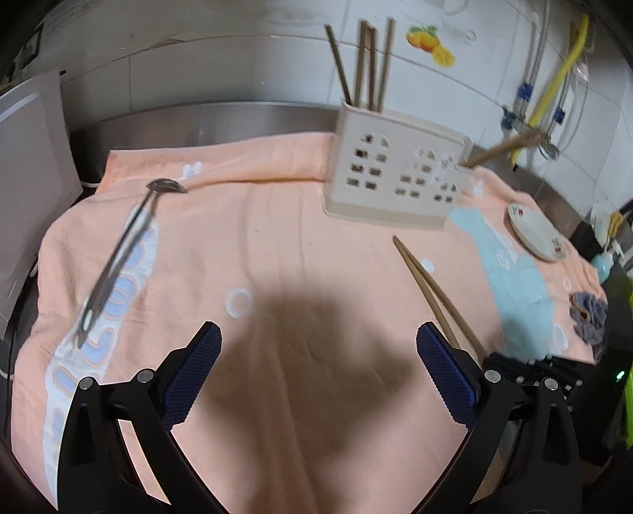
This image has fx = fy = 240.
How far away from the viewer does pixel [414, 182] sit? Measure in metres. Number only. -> 0.277
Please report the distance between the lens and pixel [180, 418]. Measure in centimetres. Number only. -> 6.1
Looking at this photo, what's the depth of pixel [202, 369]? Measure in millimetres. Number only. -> 84
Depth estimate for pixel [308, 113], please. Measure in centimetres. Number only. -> 31.1
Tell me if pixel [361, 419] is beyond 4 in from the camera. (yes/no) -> Yes.
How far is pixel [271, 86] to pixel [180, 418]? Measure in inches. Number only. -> 15.2
